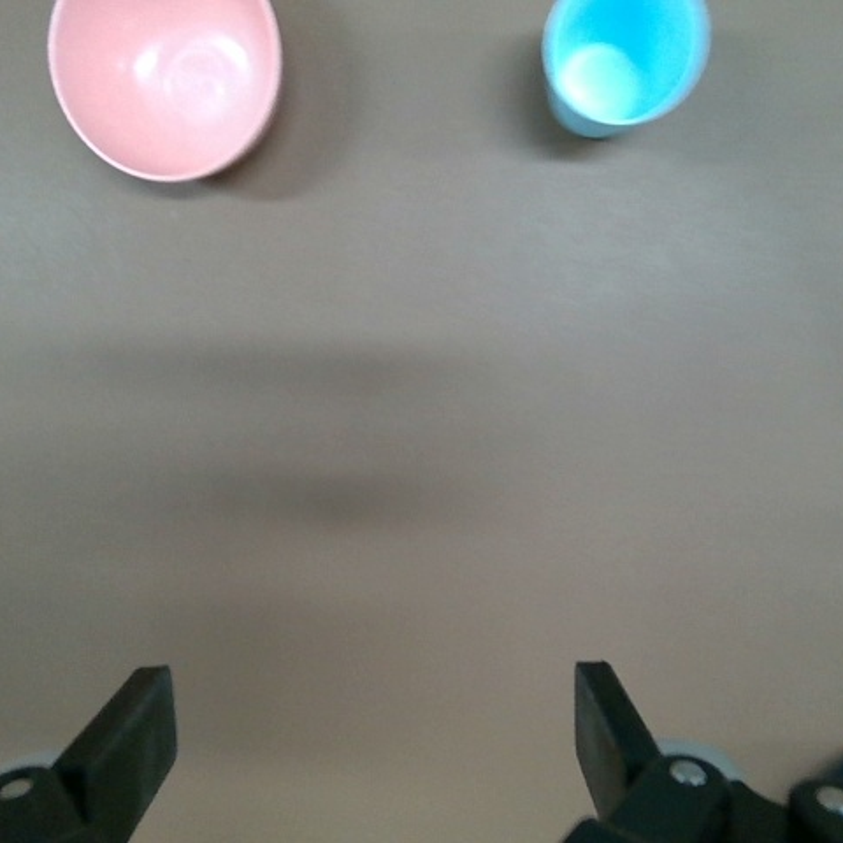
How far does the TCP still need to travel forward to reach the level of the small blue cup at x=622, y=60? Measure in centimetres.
27.7 centimetres

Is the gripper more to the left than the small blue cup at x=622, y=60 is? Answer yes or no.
yes

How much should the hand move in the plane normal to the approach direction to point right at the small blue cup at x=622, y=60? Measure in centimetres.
13.6 centimetres to the right, 25.1 centimetres up

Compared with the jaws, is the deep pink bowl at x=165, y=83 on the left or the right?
left

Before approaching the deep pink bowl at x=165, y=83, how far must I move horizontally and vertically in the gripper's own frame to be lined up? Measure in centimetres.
14.9 centimetres to the left, 24.4 centimetres up

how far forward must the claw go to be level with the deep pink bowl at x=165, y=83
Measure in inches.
11.6 inches

